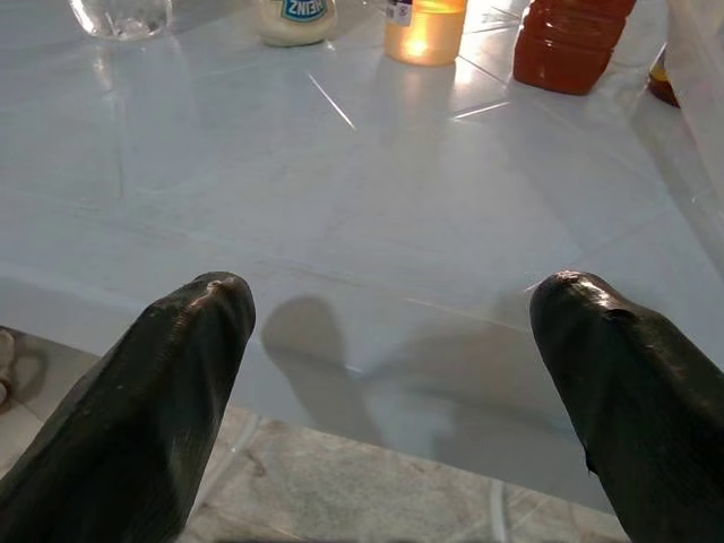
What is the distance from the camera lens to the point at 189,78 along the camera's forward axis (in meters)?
0.272

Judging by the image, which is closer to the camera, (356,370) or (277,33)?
(356,370)

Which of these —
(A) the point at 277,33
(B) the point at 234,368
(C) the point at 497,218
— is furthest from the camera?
(A) the point at 277,33

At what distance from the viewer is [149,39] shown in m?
0.313

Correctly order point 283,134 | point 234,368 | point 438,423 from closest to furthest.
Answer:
point 234,368 → point 438,423 → point 283,134

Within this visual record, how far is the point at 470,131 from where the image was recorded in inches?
9.48

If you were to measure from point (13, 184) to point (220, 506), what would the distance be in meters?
0.740

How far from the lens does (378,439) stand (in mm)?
145

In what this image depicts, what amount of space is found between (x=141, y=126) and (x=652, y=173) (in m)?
0.256

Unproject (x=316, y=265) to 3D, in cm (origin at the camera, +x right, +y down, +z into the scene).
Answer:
(-1.8, -0.3, 16.4)

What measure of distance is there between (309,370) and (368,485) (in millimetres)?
763

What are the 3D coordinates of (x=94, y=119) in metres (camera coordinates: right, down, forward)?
(-0.139, -0.079, 0.233)

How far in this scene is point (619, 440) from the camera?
72 mm

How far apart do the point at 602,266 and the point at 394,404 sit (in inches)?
3.75

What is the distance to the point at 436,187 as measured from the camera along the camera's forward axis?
0.202 meters

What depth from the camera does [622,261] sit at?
0.174 m

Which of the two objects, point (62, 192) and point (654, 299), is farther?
point (62, 192)

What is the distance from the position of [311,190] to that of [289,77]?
0.121 metres

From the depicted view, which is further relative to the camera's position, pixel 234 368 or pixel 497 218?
pixel 497 218

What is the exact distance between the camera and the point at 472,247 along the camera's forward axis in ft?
0.566

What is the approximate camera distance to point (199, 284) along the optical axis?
0.090m

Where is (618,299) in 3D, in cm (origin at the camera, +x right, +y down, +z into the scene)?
(4.5, 0.5, 8.2)

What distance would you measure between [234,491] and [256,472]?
46 millimetres
